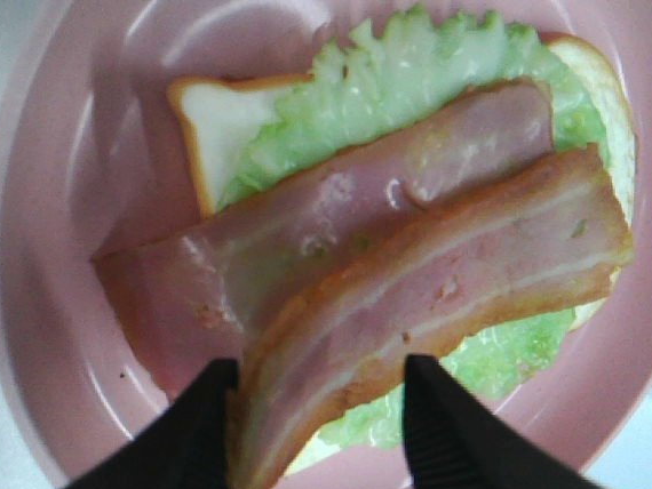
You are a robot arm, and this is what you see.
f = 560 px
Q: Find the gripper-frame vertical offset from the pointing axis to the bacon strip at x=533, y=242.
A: 0.8 inches up
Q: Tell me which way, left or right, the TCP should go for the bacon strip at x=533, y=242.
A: right
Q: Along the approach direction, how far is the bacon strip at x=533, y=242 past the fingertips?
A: 1.6 inches
